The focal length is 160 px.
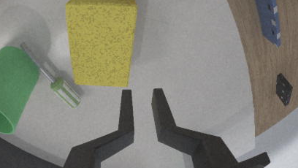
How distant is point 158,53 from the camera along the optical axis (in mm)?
231

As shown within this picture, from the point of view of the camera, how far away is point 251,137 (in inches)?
23.54

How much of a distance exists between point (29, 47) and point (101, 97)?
0.150 m

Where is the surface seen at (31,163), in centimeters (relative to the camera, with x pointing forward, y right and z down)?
(45.5, -43.2, 32.6)

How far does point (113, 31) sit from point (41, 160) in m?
0.638

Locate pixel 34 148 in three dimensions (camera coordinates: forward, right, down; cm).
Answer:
(43.2, -38.0, 23.7)

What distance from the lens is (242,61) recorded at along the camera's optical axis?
0.269m

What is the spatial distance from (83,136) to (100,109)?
13.0 cm

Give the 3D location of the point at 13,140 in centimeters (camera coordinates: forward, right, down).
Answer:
(39.5, -45.4, 21.4)

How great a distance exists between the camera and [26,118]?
0.309 meters

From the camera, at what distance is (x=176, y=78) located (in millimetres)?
271

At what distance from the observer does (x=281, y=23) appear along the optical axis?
1213mm

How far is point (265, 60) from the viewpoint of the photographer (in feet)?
5.047

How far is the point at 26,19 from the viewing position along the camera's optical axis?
15.9cm

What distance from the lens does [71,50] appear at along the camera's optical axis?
0.162 metres
